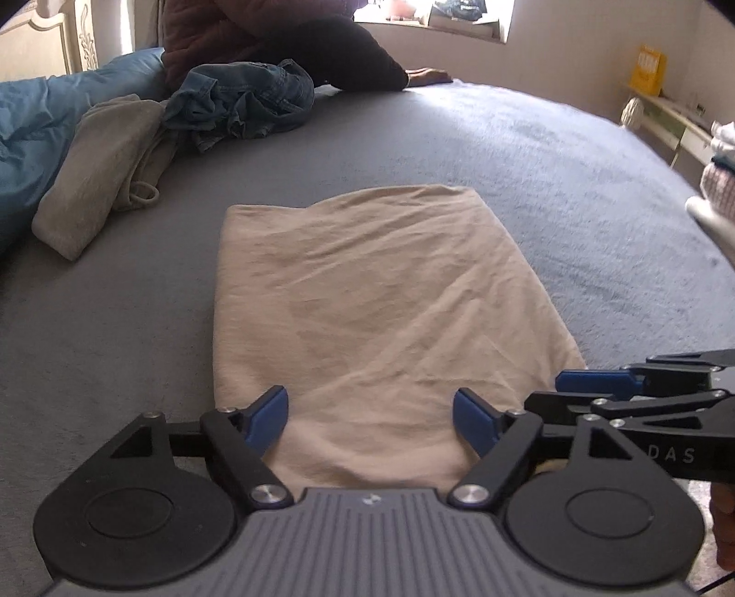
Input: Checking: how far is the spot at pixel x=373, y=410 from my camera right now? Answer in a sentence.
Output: Seen from the camera, the spot at pixel x=373, y=410 lies at a depth of 16.0 cm.
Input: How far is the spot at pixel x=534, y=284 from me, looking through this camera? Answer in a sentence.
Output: The depth of the spot at pixel x=534, y=284 is 22.6 cm.
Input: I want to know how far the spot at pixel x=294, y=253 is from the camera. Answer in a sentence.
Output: The scene depth at the spot at pixel x=294, y=253 is 22.3 cm.
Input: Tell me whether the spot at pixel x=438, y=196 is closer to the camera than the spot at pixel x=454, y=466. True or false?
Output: false
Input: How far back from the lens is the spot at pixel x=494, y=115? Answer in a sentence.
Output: The estimated depth of the spot at pixel x=494, y=115 from the camera is 60.5 cm.
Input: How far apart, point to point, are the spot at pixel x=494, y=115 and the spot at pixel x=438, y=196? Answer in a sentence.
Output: Between the spot at pixel x=494, y=115 and the spot at pixel x=438, y=196, the distance is 48.9 cm.
